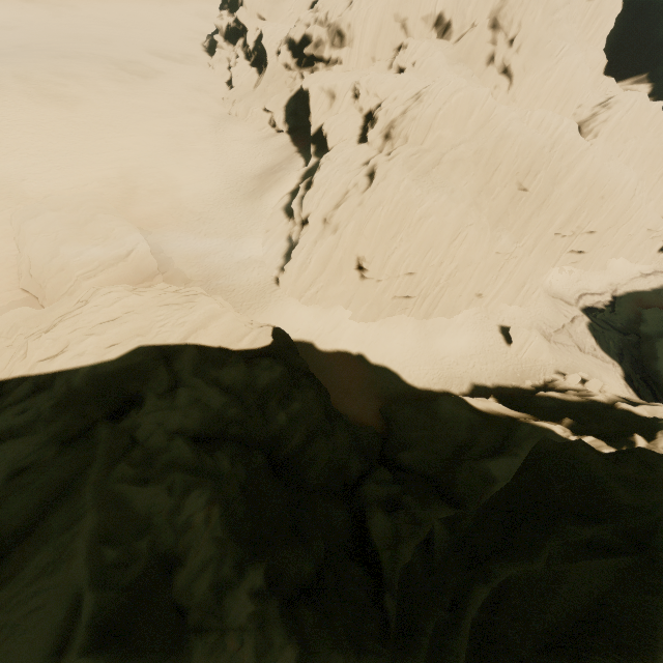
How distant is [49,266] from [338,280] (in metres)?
21.3

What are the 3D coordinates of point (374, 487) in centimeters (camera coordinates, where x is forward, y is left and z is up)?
(1794, -233, -844)

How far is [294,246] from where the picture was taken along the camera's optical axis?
31141 mm

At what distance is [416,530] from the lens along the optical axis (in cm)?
1498

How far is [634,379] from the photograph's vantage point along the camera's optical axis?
3316 centimetres

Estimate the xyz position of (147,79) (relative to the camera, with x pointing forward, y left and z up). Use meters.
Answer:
(49.22, 27.30, 37.45)

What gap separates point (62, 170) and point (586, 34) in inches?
2534

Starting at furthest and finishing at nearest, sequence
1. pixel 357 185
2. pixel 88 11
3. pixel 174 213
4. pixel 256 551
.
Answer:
1. pixel 88 11
2. pixel 174 213
3. pixel 357 185
4. pixel 256 551

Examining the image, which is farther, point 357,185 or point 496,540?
point 357,185

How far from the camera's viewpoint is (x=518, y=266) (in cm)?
3641

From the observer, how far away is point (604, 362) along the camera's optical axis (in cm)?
3400

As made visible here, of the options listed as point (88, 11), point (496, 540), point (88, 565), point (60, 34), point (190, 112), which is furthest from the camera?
point (88, 11)

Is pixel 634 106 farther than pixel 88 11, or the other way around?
pixel 88 11

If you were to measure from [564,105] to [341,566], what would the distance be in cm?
5171

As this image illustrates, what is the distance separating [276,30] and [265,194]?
3338cm

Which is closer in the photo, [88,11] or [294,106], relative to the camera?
[294,106]

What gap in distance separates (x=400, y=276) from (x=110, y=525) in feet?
82.9

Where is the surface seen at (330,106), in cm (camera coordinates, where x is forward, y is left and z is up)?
(3878, 6, 2636)

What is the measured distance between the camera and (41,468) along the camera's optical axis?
10.9 meters

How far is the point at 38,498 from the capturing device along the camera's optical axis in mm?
10047

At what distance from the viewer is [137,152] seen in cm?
3600

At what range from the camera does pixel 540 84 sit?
1475 inches

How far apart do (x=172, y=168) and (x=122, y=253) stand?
1693cm
